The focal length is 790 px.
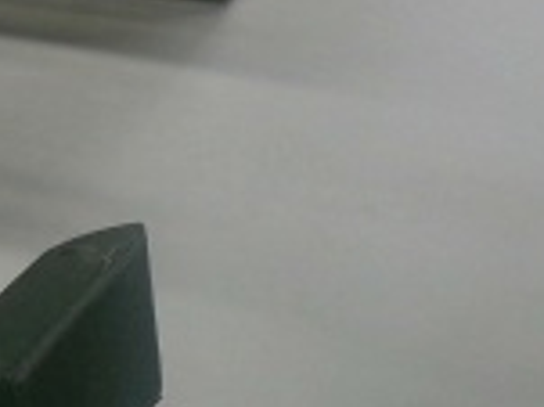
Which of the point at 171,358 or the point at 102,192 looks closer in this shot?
the point at 171,358

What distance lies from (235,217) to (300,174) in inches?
0.79

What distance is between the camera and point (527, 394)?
0.154 meters

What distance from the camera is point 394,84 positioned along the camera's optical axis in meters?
0.215

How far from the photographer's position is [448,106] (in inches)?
8.14

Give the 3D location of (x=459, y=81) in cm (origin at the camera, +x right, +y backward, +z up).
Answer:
(5.1, -21.2, 3.3)

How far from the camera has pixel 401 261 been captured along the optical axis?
0.180m

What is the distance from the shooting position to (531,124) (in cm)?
19.8

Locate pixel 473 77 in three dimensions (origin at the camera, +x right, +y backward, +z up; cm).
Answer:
(5.5, -21.1, 3.4)

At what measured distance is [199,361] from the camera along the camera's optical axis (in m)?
0.174

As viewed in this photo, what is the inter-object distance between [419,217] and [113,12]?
0.405ft

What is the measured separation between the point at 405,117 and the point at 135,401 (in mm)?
133

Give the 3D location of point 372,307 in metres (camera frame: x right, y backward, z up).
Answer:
(0.023, -0.174, -0.024)

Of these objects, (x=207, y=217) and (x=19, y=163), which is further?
(x=19, y=163)

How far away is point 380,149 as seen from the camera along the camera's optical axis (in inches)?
7.95

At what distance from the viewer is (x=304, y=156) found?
0.205 metres

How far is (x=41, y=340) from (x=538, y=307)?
0.122 m

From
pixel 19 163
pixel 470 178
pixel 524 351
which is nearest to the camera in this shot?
pixel 524 351

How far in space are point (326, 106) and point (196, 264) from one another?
0.058 m

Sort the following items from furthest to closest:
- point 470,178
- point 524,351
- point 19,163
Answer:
1. point 19,163
2. point 470,178
3. point 524,351

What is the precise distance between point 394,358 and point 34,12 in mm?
165

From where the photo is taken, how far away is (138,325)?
95 mm
